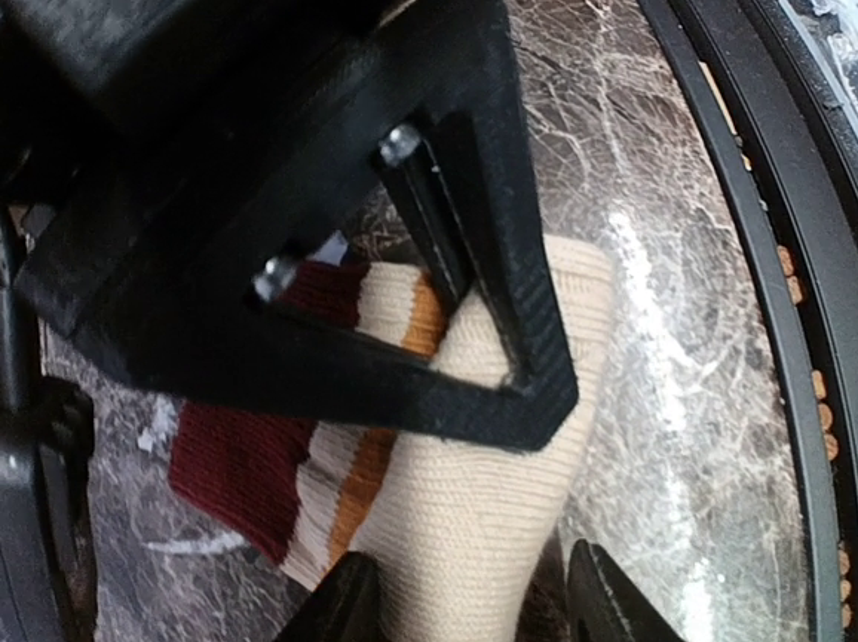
Ignoring horizontal offset, is the black edge rail @ 793,362 down or up from the cream sock fabric @ 456,528 in the frame?
Answer: up
Pretend the robot grabs the cream sock fabric @ 456,528 and brings it to the black edge rail @ 793,362. Does the gripper carry it left or right in the frame?
Answer: right
Is it true that advancing the gripper 7 centimetres would make its fingertips overshoot the black edge rail @ 793,362? Reply YES or NO.
Answer: YES
